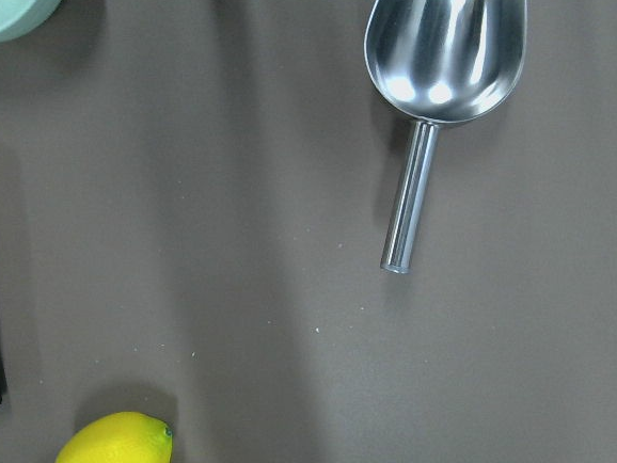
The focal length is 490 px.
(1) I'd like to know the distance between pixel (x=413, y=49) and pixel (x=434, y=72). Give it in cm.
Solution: 2.1 cm
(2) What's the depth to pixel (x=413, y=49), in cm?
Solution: 32.8 cm
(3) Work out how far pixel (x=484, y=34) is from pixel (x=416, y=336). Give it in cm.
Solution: 21.6 cm
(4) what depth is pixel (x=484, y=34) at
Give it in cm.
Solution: 32.5 cm
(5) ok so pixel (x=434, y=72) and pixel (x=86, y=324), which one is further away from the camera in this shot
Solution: pixel (x=86, y=324)
